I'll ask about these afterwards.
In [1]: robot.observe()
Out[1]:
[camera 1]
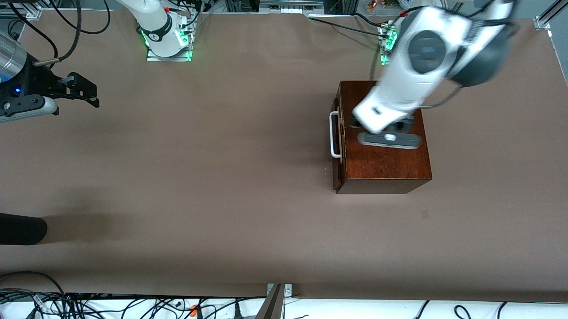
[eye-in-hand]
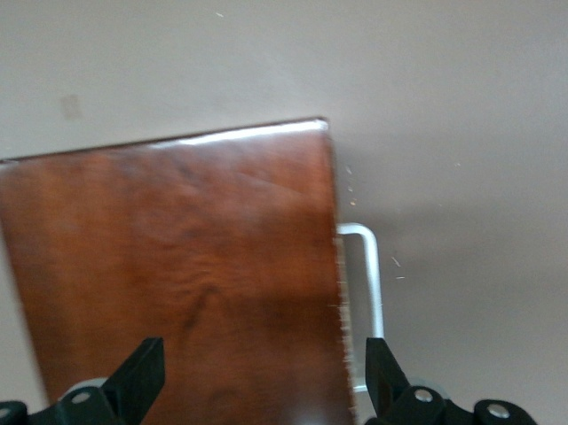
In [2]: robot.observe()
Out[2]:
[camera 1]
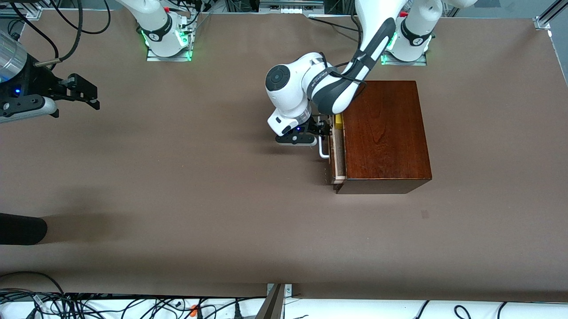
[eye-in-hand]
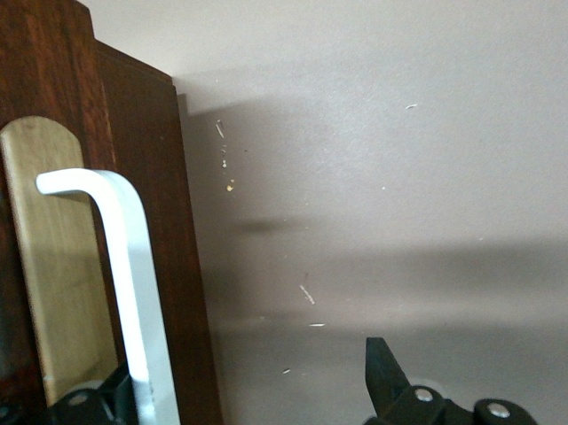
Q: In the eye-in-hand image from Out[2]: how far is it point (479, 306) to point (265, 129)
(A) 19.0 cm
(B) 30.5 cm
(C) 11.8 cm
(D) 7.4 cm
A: (A)
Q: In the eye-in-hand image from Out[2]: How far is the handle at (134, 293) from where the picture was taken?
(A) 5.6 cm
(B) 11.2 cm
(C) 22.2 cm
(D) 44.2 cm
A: (B)
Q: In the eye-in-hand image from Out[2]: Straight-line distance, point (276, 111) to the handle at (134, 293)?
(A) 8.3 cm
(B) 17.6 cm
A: (B)
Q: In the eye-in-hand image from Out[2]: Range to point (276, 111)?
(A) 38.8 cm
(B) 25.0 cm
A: (B)
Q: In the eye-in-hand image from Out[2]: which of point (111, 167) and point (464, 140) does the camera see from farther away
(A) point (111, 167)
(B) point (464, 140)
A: (B)
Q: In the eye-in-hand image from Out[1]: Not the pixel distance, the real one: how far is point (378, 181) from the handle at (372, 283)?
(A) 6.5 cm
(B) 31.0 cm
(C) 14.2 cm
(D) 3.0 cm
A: (C)
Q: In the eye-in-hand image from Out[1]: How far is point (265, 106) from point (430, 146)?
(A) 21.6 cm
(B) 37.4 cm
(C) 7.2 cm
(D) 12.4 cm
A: (A)
